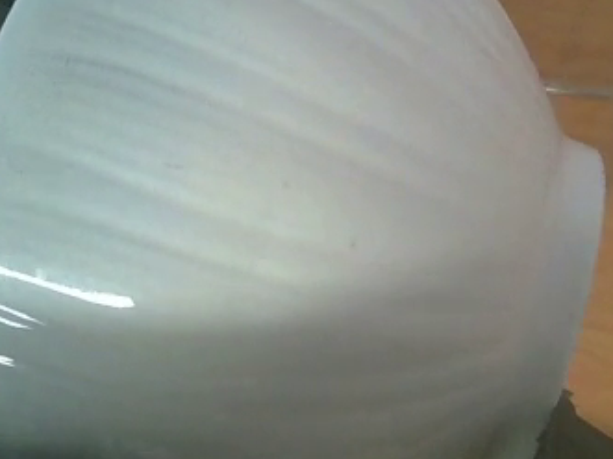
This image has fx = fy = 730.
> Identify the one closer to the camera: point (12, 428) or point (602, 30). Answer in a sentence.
Weighing point (12, 428) against point (602, 30) for camera distance, the nearer is point (12, 428).
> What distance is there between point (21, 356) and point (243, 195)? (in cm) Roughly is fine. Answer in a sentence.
Taking depth into account, point (21, 356) and point (243, 195) are 3 centimetres apart.
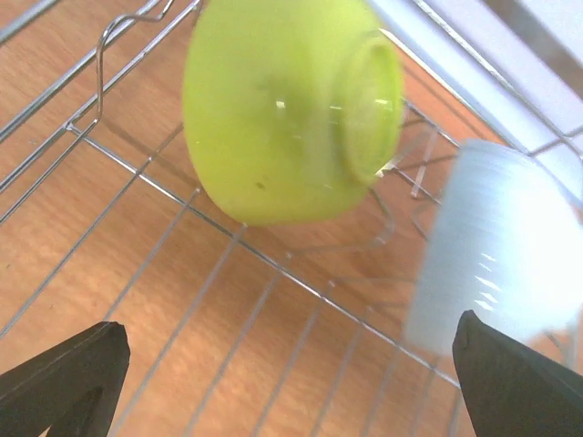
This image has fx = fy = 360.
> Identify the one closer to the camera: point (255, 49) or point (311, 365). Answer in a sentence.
Weighing point (255, 49) against point (311, 365) for camera distance, the nearer is point (255, 49).
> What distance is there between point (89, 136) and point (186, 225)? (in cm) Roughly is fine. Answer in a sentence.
Taking depth into account, point (89, 136) and point (186, 225) are 7 centimetres apart.
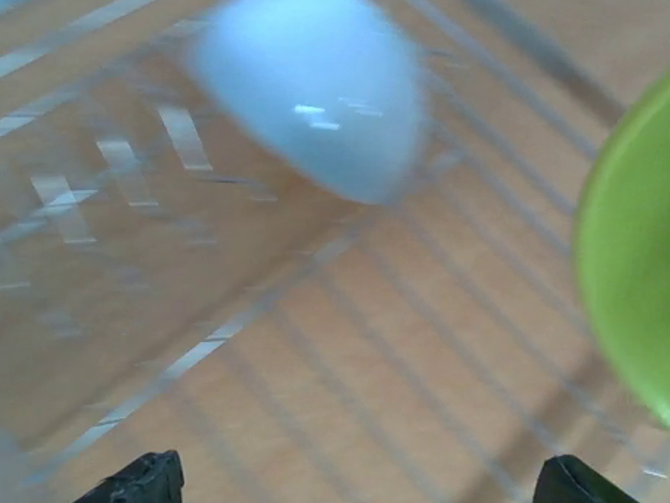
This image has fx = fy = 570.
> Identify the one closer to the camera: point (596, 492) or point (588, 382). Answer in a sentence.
Weighing point (596, 492) against point (588, 382) for camera distance, the nearer is point (596, 492).
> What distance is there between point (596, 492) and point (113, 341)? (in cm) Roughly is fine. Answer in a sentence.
Taking depth into account, point (596, 492) and point (113, 341) are 27 centimetres apart.
